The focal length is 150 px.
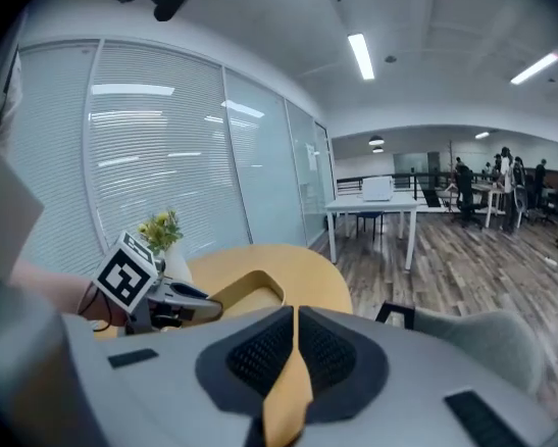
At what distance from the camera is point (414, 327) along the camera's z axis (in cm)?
35.1

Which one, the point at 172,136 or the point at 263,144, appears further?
the point at 263,144

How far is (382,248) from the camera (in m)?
1.997

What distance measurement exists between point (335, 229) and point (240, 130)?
8.748 feet

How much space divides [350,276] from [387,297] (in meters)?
0.496

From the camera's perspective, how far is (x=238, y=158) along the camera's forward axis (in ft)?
4.487

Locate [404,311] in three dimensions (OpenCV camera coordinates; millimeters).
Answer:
(438, 312, 393)

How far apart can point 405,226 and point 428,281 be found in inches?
74.20

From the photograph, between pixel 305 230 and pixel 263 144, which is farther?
pixel 305 230

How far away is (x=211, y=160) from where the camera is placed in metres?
1.166

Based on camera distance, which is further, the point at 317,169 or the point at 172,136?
the point at 317,169

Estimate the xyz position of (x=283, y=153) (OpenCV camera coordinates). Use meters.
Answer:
(0.045, -0.935, 1.967)

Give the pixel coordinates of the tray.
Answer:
[231,294]

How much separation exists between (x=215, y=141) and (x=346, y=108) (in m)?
3.861

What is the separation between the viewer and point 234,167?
4.405ft

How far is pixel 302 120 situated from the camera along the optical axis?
2.428m

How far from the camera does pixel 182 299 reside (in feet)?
0.567

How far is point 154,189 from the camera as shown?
2.759ft
